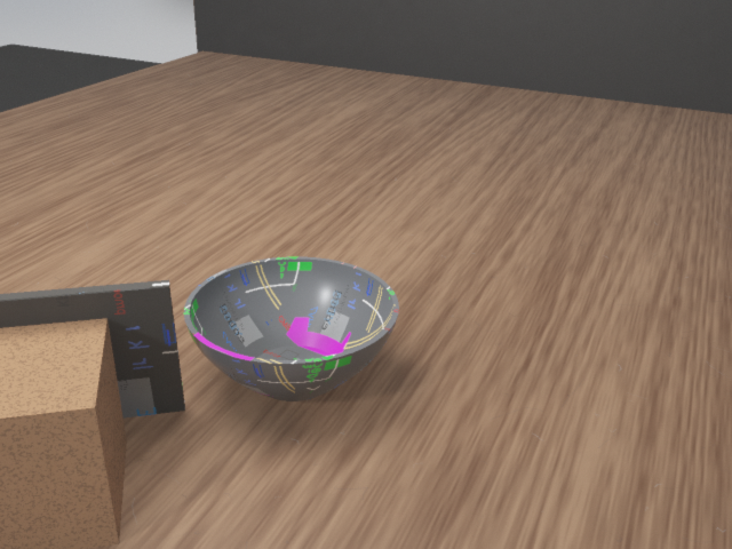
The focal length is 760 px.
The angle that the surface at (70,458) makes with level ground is 90°.
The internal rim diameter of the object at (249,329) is 13 cm.
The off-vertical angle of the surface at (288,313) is 40°.
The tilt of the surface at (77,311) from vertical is 15°.
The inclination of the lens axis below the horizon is 27°.
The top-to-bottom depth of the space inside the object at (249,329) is 5 cm.
